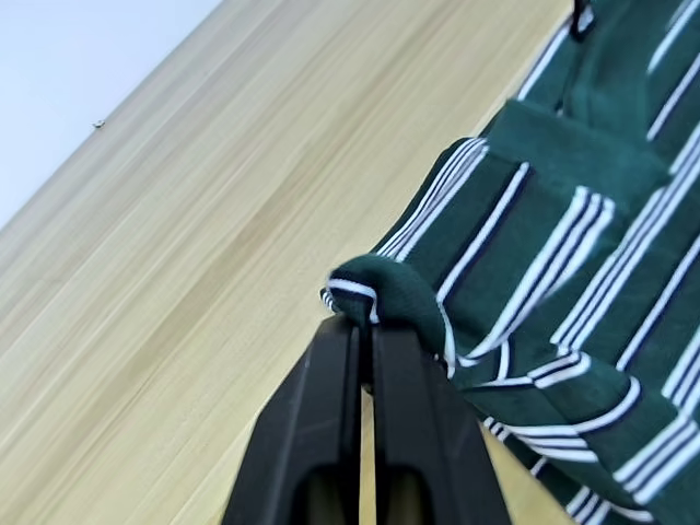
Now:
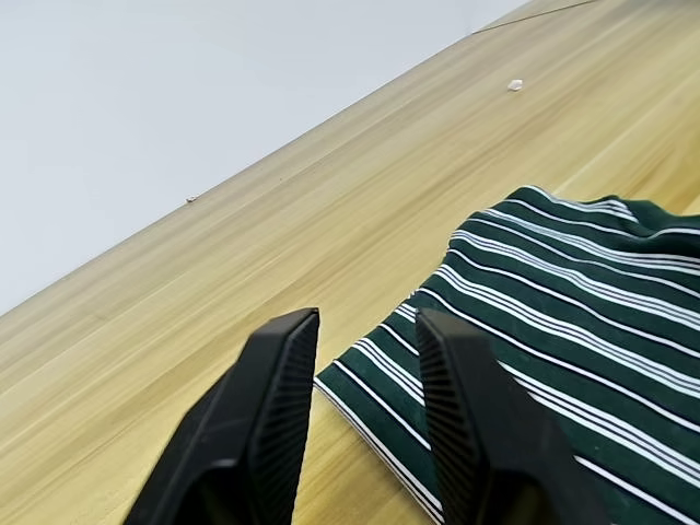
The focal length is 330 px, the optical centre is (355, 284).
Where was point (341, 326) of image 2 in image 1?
[359, 220]
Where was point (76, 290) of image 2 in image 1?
[6, 260]
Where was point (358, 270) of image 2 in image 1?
[354, 154]
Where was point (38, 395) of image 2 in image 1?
[23, 377]
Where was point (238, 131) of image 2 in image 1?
[131, 19]
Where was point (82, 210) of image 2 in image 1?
out of view
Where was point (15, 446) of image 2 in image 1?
[23, 434]
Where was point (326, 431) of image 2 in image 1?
hidden
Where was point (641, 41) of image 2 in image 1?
out of view
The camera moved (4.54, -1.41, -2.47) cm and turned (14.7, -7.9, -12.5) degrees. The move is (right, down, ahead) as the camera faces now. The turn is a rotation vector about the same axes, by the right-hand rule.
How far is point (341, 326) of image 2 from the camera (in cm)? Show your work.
Same point in image 1: (359, 220)
Lens distortion: small
With the camera's turn undone = (359, 220) rotated by (-14.7, 7.9, 12.5) degrees = (409, 312)
Shift in x = 409 - 341 = 68 px
Pixels from centre = 409 - 355 = 54 px
Depth = (focal length * move right - pixels from centre * move ahead) / shift = (330 * 4.54 - 54 * (-2.47)) / 68 = (1498.2 - (-133.38)) / 68 = 1631.58 / 68 = 24.0 cm
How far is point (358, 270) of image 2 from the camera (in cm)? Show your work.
Same point in image 1: (354, 154)
Lens distortion: small
With the camera's turn undone = (354, 154) rotated by (-14.7, 7.9, 12.5) degrees = (416, 251)
Shift in x = 416 - 358 = 58 px
Pixels from centre = 416 - 355 = 61 px
Depth = (focal length * move right - pixels from centre * move ahead) / shift = (330 * 4.54 - 61 * (-2.47)) / 58 = (1498.2 - (-150.67)) / 58 = 1648.87 / 58 = 28.4 cm
